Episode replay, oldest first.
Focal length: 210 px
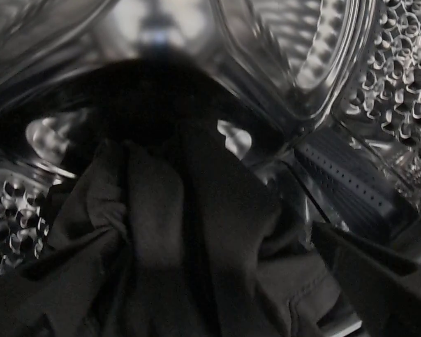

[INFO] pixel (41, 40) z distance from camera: 0.12 m
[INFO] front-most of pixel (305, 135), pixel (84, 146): pixel (84, 146)
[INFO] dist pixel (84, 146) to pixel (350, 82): 0.36 m
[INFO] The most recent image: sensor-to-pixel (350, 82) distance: 0.25 m
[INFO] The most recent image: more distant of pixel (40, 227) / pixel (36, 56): pixel (40, 227)
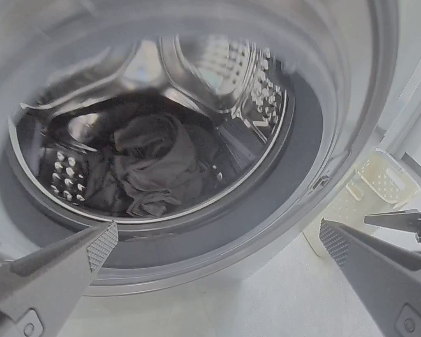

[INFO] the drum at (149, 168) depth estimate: 0.35 m
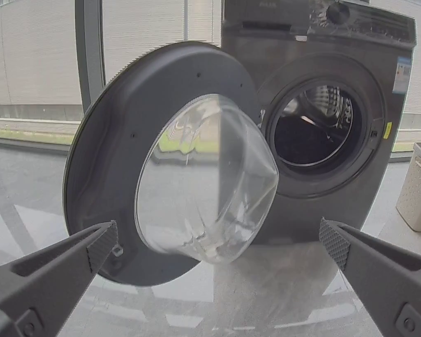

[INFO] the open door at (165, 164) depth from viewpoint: 0.30 m
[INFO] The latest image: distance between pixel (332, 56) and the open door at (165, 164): 0.49 m
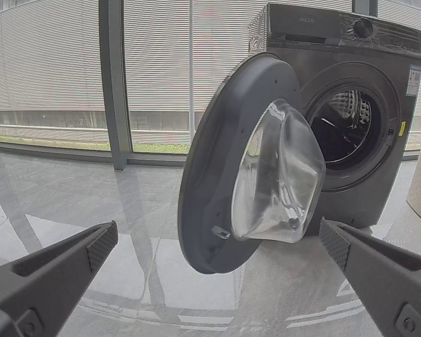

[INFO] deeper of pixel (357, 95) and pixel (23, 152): pixel (23, 152)
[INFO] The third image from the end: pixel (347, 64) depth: 0.12 m
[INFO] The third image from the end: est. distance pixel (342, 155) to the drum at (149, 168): 0.28 m
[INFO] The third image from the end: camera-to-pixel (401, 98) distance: 0.19 m
